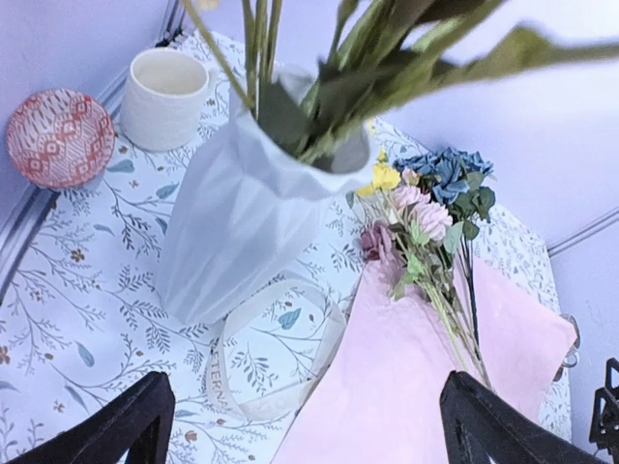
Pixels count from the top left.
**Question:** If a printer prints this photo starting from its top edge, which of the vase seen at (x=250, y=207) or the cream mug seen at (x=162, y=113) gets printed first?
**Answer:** The cream mug

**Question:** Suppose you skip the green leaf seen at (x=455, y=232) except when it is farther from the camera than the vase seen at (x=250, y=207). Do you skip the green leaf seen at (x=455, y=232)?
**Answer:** No

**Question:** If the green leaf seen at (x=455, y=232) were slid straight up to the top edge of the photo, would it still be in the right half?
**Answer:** Yes

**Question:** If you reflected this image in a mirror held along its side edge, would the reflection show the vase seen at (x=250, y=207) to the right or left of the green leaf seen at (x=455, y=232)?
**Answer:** Right

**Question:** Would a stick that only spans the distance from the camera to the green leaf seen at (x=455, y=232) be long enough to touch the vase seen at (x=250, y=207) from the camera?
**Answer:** Yes

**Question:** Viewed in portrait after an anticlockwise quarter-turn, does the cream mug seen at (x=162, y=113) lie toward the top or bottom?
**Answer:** Bottom

